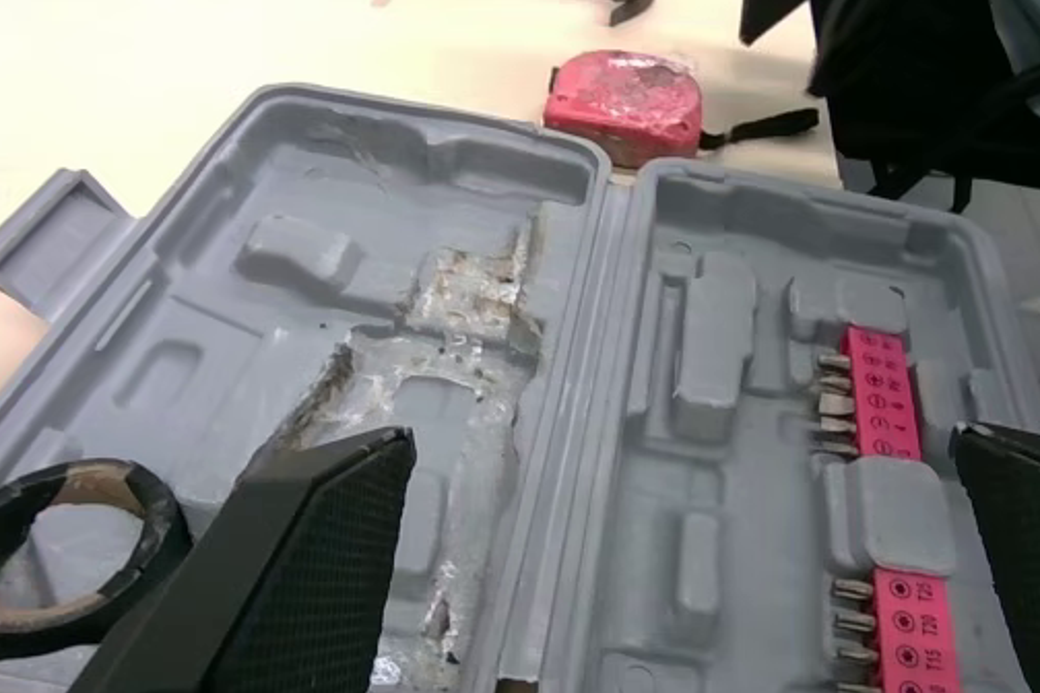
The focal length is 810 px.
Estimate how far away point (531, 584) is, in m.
0.169
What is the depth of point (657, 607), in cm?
17.5
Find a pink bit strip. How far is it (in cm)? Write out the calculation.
Position in the image: (888, 580)
Endpoints: (882, 685), (958, 678)
Apparent size = sqrt((958 - 882)**2 + (685 - 678)**2) = 76 px
True size ~ 1.6 cm
Depth = focal length * true size / apparent size = 810 * 1.6 / 76 = 17.1 cm
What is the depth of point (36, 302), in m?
0.191
